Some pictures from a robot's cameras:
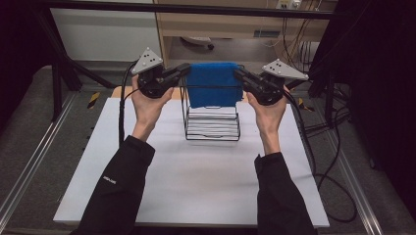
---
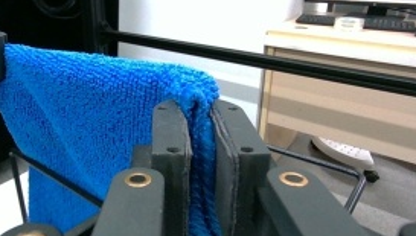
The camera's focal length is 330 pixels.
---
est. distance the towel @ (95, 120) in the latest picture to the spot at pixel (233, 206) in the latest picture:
3.4 inches
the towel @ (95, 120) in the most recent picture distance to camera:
5.6 inches
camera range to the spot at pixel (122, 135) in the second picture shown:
5.3 inches
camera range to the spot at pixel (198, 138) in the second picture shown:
3.9 inches
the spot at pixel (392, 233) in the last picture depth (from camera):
55.6 inches
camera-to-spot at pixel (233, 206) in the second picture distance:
3.2 inches
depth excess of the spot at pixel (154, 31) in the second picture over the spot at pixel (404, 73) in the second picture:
18.4 inches
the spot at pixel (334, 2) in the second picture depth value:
62.8 inches
